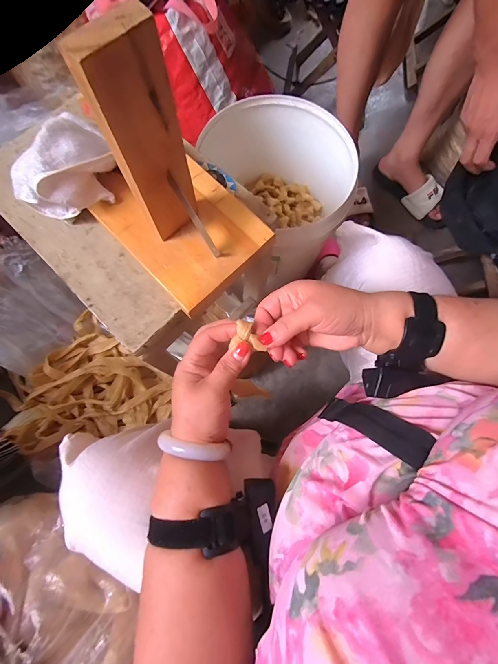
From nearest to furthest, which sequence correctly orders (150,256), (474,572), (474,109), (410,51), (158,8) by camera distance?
(474,572), (150,256), (474,109), (158,8), (410,51)

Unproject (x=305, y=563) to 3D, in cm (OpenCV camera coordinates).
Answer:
(3.5, 14.7, 19.2)

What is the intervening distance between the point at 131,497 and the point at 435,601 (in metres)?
0.26

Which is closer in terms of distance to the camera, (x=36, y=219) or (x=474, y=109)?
(x=36, y=219)

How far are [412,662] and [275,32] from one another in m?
1.51

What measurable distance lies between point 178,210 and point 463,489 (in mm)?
336

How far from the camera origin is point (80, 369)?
67.6 centimetres

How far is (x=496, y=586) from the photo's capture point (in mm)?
139

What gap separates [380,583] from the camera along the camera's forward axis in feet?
0.52

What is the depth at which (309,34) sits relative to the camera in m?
1.08

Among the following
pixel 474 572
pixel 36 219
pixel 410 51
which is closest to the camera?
pixel 474 572

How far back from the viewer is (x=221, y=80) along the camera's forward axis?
28.40 inches

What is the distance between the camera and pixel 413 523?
176mm

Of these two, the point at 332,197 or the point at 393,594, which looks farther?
the point at 332,197

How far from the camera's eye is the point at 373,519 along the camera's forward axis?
19.3cm

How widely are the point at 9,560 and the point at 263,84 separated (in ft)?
3.62

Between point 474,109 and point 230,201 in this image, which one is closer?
point 230,201

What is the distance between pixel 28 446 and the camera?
64.1 cm

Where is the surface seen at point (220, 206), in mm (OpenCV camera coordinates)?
(-34, -153, 377)

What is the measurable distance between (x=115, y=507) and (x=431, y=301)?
35.5cm

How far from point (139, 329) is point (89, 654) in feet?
1.23

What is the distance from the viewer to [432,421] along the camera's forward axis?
0.842 feet

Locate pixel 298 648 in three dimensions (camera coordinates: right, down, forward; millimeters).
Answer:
(27, 171, 164)
